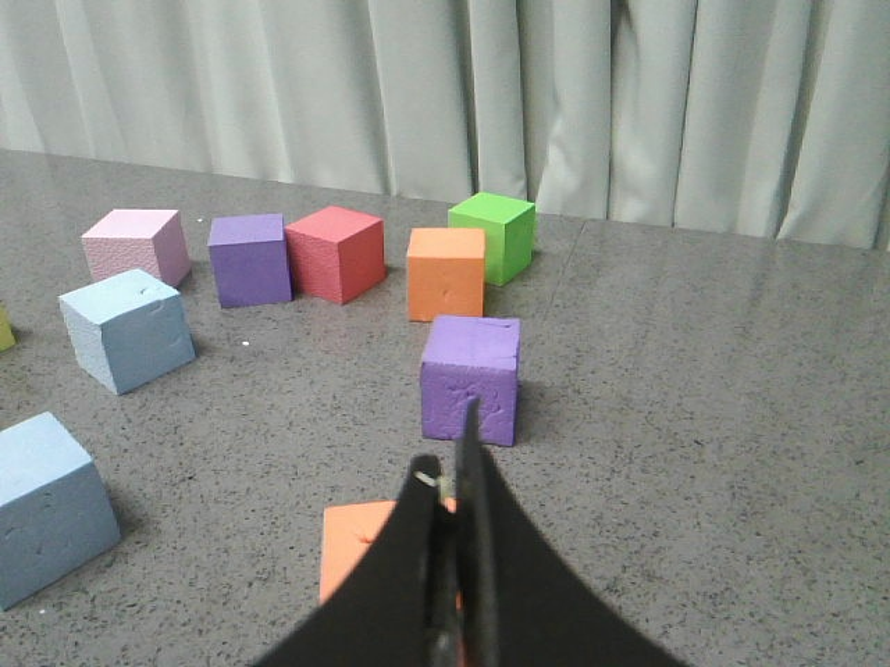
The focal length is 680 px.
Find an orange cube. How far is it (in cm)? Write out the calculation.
Location: (447, 257)
Opposite edges: (408, 274), (484, 274)
Span in pixels = 484 − 408 = 76 px
Physical span ≈ 6.1 cm
Distance = focal length × physical span / span in pixels = 680 × 6.1 / 76 = 54.6 cm
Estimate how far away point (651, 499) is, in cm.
39.5
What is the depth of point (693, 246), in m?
0.696
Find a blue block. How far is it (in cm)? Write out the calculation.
Location: (128, 330)
Opposite edges: (75, 351), (183, 309)
Span in pixels = √((183 − 75)² + (351 − 309)²) = 116 px
Physical span ≈ 8.3 cm
Distance = focal length × physical span / span in pixels = 680 × 8.3 / 116 = 48.7 cm
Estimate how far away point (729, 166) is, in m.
0.700
